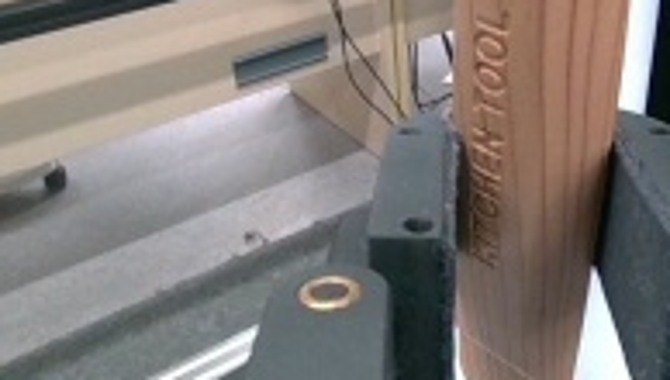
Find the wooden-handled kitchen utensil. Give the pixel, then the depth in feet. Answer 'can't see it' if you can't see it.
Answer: x=537, y=63, 0.3 feet
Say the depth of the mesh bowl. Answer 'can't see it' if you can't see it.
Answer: can't see it
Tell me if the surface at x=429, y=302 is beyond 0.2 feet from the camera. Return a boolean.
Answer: true
